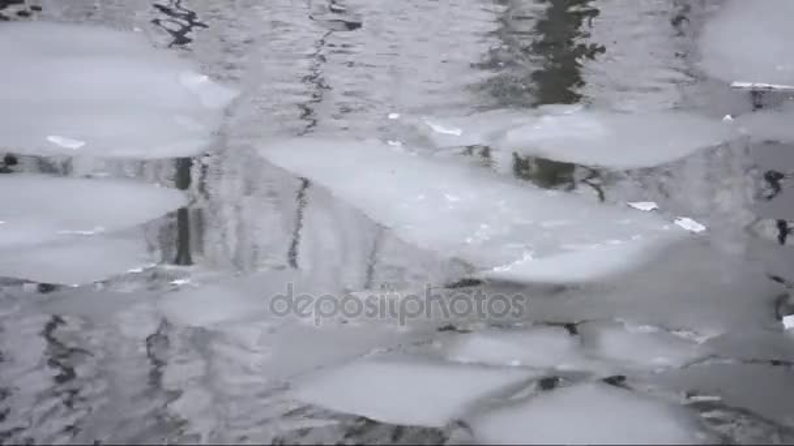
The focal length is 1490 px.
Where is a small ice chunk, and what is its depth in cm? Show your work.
Position in the image: (404, 389)
Edge pixels: (291, 394), (534, 376)
Apparent size = sqrt((534 - 291)**2 + (394 - 376)**2) = 244 px
True size ~ 76.3 cm
Depth = focal length * true size / apparent size = 1490 * 76.3 / 244 = 465.9 cm
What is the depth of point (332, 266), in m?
5.41
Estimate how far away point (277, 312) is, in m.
5.08
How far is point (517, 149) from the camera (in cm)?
647.0
